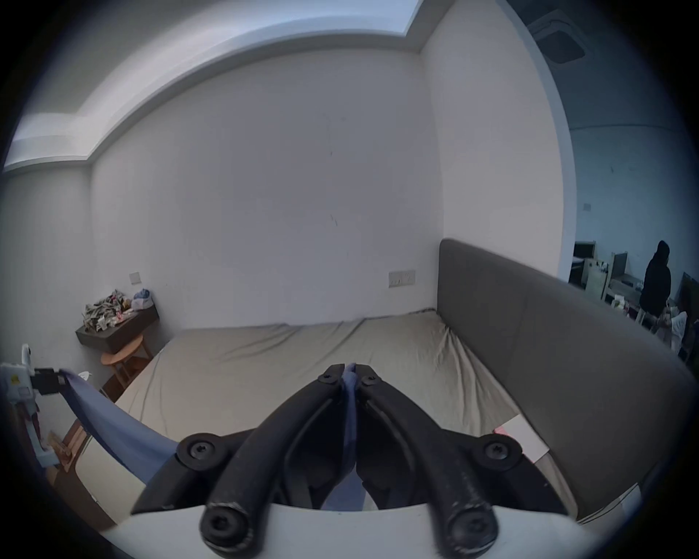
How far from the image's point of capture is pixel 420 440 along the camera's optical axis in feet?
0.163

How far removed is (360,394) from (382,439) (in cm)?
2.2

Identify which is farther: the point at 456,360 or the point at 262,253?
the point at 262,253

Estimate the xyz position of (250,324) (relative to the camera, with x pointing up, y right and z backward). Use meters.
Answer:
(-0.317, -0.705, -1.350)

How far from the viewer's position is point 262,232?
1.144 metres

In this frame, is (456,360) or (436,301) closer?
(456,360)

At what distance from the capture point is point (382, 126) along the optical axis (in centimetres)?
96.8

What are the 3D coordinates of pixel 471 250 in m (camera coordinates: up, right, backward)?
(0.140, 0.578, -0.871)

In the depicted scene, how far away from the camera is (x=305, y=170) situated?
1.042 meters

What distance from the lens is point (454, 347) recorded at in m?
0.975

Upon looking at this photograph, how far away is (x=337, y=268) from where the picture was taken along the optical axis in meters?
1.249

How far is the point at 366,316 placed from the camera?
4.520 feet

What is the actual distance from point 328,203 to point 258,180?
439 mm

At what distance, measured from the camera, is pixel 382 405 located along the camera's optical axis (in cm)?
7.0

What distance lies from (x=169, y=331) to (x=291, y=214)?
59.47 inches

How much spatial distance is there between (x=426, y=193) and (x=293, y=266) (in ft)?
2.993

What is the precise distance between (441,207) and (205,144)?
1547 millimetres

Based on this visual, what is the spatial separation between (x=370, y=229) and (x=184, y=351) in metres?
1.464

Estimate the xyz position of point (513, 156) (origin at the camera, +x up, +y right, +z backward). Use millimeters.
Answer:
(453, 604, -511)

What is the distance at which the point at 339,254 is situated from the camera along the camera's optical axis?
122.0 centimetres
